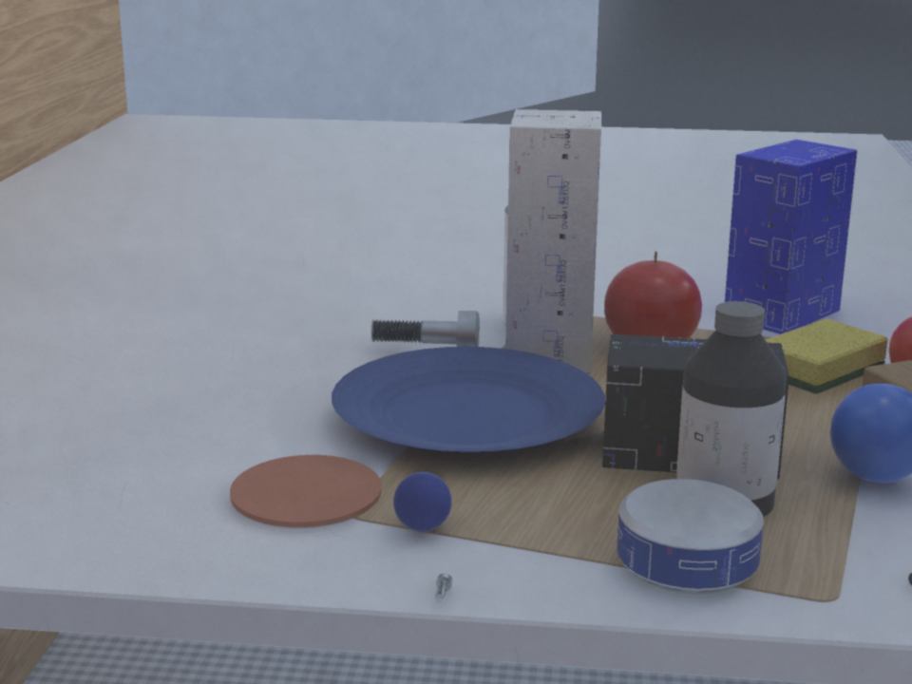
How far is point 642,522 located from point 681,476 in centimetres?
9.8

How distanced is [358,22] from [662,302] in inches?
163.07

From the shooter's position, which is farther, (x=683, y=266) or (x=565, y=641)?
(x=683, y=266)

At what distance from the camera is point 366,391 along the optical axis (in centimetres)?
102.7

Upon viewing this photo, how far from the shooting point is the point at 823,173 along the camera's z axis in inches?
46.08

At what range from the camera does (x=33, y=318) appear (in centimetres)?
122.4

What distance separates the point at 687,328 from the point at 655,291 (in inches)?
1.71

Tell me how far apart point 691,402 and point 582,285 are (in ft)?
0.80

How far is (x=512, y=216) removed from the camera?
1.06 m

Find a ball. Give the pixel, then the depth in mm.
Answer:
(422, 502), 825 mm

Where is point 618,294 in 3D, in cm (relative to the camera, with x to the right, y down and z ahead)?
(13.5, -3.9, 111.7)

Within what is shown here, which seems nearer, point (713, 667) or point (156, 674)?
point (713, 667)

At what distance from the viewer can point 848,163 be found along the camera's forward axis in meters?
1.20

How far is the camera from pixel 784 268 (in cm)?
117.4

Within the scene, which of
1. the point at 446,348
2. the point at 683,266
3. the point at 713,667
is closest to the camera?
the point at 713,667

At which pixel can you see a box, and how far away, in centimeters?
(553,233), 106.1 centimeters

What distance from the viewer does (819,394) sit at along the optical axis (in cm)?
105.9

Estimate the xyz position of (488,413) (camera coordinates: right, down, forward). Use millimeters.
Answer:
(25, 54, 1010)

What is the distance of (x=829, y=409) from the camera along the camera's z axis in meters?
1.03
